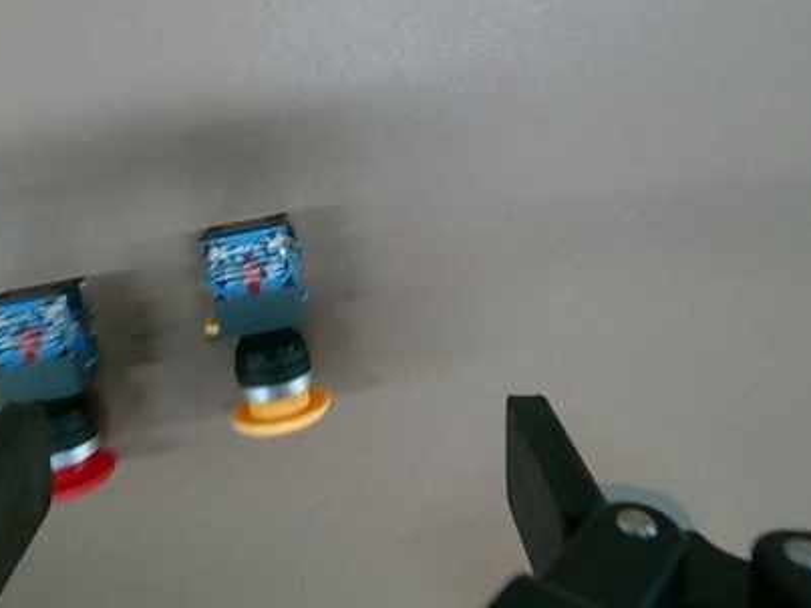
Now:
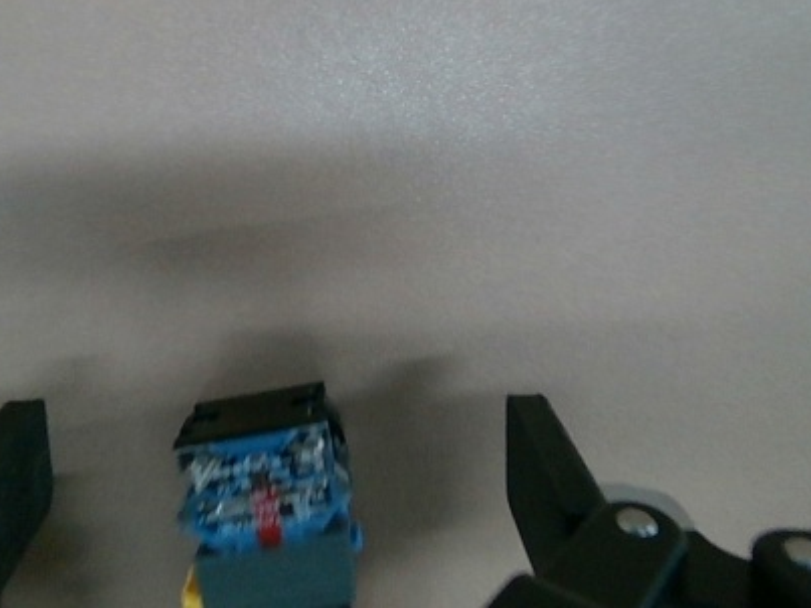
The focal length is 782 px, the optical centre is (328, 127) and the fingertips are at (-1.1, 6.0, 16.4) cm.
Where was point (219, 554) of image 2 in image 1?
[227, 298]
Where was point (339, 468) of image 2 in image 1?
[293, 252]
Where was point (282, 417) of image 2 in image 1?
[259, 225]
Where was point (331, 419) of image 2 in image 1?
[288, 226]
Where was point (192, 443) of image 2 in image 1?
[208, 239]
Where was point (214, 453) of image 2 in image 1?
[222, 244]
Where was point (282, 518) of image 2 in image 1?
[260, 277]
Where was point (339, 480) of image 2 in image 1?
[293, 259]
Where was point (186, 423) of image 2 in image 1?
[204, 232]
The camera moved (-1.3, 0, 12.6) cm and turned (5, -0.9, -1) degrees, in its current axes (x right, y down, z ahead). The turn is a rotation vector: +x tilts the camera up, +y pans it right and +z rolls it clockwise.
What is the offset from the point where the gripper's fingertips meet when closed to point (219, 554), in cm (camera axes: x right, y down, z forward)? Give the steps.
Match in image 1: (227, 298)
Lens distortion: small
Corrected for the turn = (227, 298) rotated by (-5, 0.9, 1) degrees = (234, 369)
Parallax in y = 369 - 554 = -185 px
Pixels from centre = 369 - 127 = 242 px
Depth = (focal length * move down - pixels from centre * move ahead) / parallax = (782 * 0 - 242 * 12.6) / (-185) = (0 - 3049.2) / (-185) = -3049.2 / (-185) = 16.5 cm
Right of the camera = (x - centre x) * depth / focal length = (219 - 328) * 16.5 / 782 = -2.3 cm
Down from the camera = (y - centre y) * depth / focal length = (554 - 127) * 16.5 / 782 = 9.0 cm
Offset = (right, down, depth) - fingertips = (-2.3, 9.0, 16.5) - (-1.1, 6.0, 16.4) = (-1.2, 3.0, 0.1) cm
Would the fingertips close on that exact spot? no
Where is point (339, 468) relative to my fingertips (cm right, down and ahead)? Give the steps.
Match in image 1: (293, 252)
Lens distortion: small
Corrected for the turn = (293, 252) rotated by (-5, 0.9, 1) degrees = (302, 323)
Parallax in y = 323 - 468 = -145 px
Pixels from centre = 323 - 127 = 196 px
Depth = (focal length * move down - pixels from centre * move ahead) / parallax = (782 * 0 - 196 * 12.6) / (-145) = (0 - 2469.6) / (-145) = -2469.6 / (-145) = 17.0 cm
Right of the camera = (x - centre x) * depth / focal length = (339 - 328) * 17.0 / 782 = 0.2 cm
Down from the camera = (y - centre y) * depth / focal length = (468 - 127) * 17.0 / 782 = 7.4 cm
Offset = (right, down, depth) - fingertips = (0.2, 7.4, 17.0) - (-1.1, 6.0, 16.4) = (1.3, 1.4, 0.6) cm
Would the fingertips close on that exact spot? maybe
